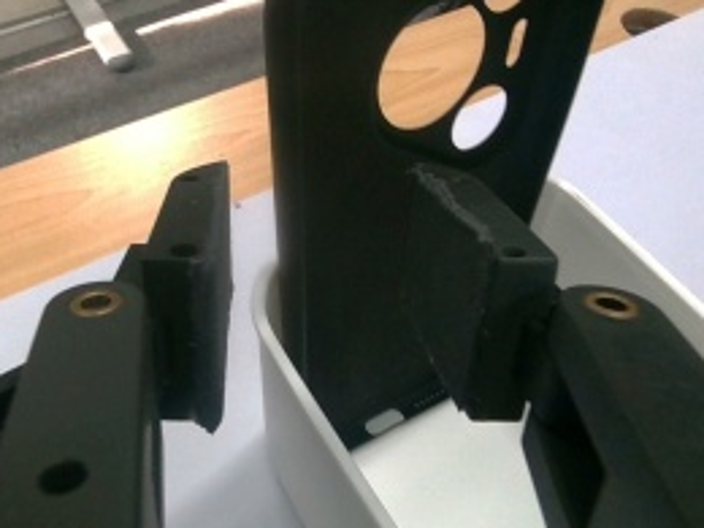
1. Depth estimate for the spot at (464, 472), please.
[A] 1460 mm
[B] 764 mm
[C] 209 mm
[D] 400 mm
C
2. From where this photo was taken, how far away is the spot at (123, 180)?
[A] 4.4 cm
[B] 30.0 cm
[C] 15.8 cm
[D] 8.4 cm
B
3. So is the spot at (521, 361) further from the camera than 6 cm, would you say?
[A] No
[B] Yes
B
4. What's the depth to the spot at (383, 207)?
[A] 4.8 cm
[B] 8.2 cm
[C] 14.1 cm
C
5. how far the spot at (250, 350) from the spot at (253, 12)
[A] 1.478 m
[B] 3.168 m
A
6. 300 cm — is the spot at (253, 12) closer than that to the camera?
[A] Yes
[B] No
A
